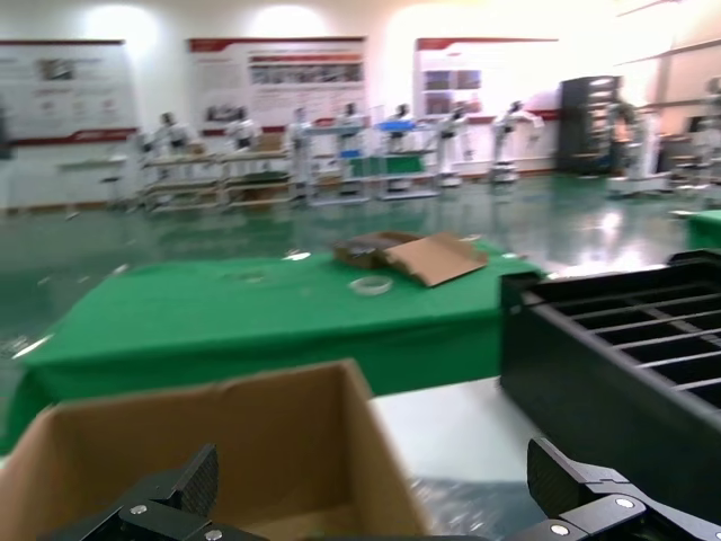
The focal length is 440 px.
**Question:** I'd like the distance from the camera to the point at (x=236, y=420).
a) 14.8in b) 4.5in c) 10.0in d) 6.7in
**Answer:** a

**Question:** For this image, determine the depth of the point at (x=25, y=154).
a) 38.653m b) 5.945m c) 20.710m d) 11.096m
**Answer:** b

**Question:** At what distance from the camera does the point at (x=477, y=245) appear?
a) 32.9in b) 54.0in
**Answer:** b

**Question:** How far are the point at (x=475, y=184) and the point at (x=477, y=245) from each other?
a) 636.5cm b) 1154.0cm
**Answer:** a

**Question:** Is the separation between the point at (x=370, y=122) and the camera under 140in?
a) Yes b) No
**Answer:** b

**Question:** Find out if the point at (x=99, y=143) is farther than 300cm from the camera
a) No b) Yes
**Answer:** b

